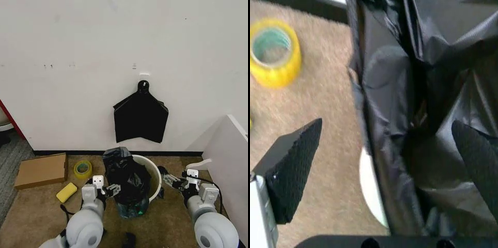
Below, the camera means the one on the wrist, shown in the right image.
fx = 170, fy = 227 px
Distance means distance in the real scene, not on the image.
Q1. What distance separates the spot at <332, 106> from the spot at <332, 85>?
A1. 46 millimeters

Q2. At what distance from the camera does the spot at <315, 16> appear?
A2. 482 millimeters

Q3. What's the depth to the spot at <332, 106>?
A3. 426 millimeters

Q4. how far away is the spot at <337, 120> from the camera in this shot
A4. 420 millimeters

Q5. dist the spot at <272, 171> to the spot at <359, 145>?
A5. 340 millimeters

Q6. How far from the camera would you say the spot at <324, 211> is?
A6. 355 millimeters

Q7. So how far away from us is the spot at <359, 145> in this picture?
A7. 414 millimeters

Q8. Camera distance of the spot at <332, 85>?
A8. 442 millimeters

